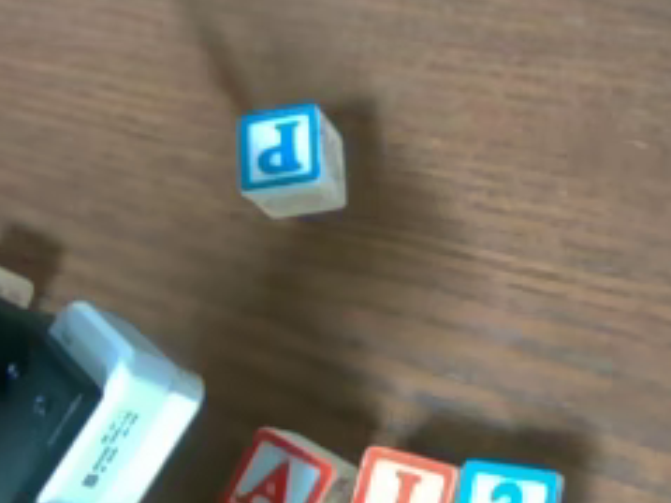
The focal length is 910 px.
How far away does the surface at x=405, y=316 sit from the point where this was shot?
About 33.1cm.
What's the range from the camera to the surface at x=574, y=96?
About 33.4cm.
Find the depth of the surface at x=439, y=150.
About 34.5cm.
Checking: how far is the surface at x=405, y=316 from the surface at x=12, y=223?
About 16.7cm.
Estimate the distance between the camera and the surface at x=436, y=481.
About 28.1cm.
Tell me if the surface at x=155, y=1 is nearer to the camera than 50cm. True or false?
True.
